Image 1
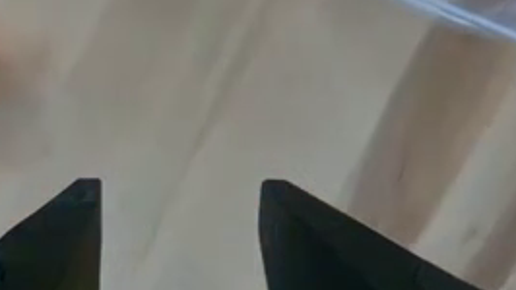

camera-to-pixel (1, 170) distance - 28.7 centimetres
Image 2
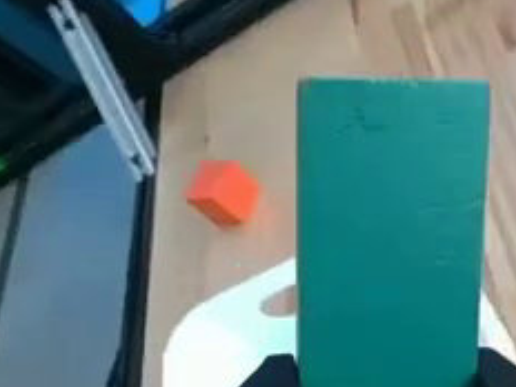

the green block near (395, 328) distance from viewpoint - 9.4 centimetres
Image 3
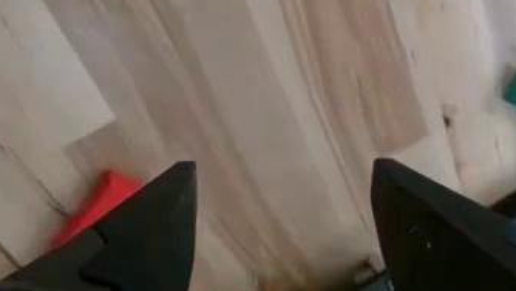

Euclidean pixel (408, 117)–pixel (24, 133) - 23.2 centimetres
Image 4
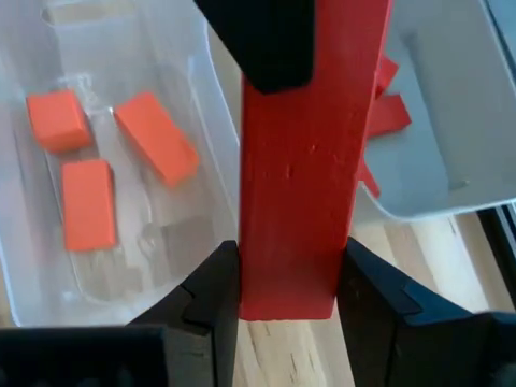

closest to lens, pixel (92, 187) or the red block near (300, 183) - The red block near (300, 183)
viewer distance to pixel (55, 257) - 24.0 centimetres
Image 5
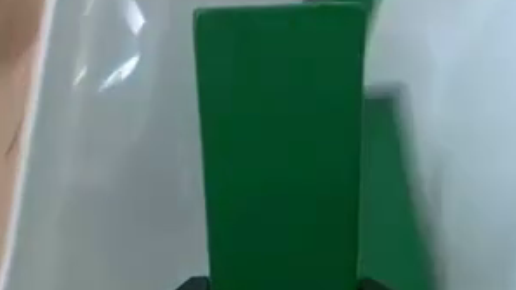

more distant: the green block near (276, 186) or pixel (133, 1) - Pixel (133, 1)
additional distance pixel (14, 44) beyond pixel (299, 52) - 7.8 centimetres
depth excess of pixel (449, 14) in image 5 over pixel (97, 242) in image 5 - 4.5 centimetres
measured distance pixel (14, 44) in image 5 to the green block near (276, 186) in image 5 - 11.0 centimetres
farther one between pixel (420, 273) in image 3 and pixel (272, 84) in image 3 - Pixel (272, 84) in image 3
